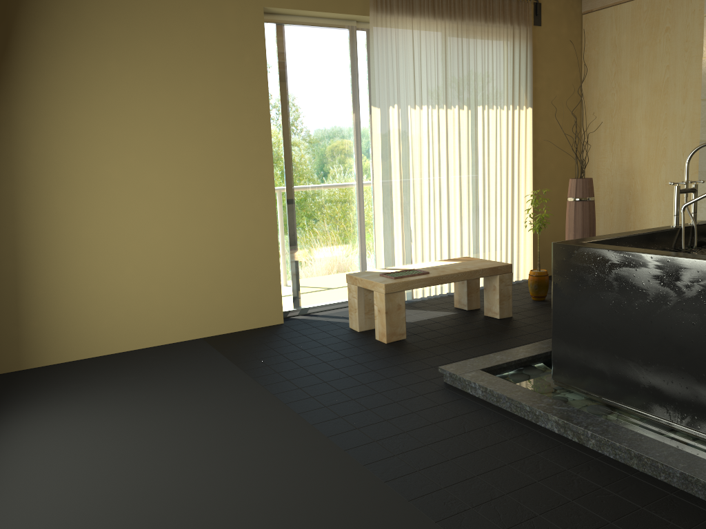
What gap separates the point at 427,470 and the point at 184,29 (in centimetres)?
324

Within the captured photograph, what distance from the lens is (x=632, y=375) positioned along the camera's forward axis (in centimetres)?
269

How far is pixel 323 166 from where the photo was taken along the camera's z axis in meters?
4.89

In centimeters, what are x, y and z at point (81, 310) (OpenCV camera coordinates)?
(-175, 36, 395)

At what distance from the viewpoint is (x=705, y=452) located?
92.6 inches

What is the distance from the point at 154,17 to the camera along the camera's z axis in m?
3.99

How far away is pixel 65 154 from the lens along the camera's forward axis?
3815 mm

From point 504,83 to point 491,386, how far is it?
3.37 meters

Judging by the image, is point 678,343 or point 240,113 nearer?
point 678,343

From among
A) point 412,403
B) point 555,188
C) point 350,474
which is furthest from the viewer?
point 555,188

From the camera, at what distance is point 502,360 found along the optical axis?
3.33 metres

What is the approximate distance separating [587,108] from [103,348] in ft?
15.9

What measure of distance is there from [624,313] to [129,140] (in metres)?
3.12

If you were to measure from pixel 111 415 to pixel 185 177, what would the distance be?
176 cm

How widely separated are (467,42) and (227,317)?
9.98 feet

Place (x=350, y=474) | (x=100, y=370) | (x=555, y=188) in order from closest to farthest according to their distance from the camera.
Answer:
(x=350, y=474), (x=100, y=370), (x=555, y=188)

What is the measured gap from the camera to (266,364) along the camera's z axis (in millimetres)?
3714

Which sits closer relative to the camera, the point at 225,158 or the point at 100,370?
the point at 100,370

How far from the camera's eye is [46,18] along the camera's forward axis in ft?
12.1

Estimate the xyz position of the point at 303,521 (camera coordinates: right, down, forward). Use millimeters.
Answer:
(-167, 892, 2044)

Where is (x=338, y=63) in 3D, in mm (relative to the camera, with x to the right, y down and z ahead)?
(-118, -1530, 4862)

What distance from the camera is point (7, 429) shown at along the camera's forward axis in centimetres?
292

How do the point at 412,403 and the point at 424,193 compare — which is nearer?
the point at 412,403
